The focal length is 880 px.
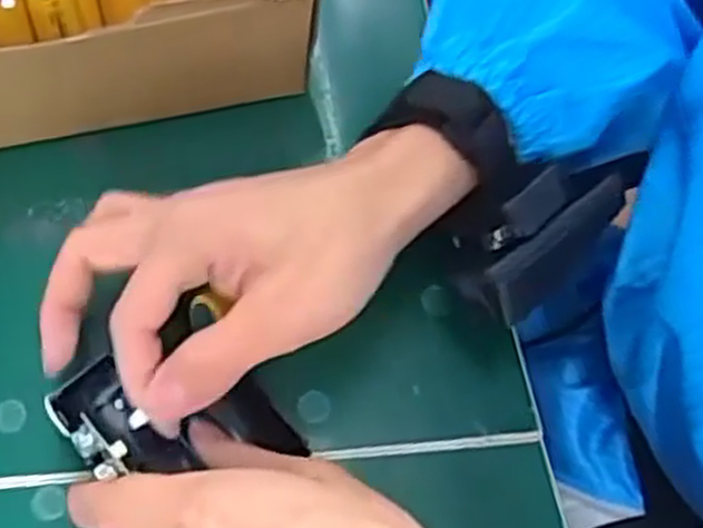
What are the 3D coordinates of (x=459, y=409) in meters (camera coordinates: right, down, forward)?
(0.040, 0.057, 0.372)

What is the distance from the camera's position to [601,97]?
343 millimetres

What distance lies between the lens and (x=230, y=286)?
0.29 meters

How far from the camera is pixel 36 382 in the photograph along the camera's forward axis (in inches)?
13.84

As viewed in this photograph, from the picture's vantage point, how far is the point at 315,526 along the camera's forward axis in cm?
26.9

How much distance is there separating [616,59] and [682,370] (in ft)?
0.37

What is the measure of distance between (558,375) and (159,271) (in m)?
0.24

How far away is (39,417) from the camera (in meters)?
0.35

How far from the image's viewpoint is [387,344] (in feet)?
1.25

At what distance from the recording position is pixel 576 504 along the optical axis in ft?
1.41

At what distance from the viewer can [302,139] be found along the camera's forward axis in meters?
0.42

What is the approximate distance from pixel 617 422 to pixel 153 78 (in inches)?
10.33

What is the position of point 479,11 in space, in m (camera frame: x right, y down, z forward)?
(0.047, -0.096, 0.343)

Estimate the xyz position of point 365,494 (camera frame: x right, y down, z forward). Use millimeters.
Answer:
(3, 71, 285)

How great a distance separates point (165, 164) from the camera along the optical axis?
1.333ft

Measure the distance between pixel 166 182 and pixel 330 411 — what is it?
13.0 centimetres
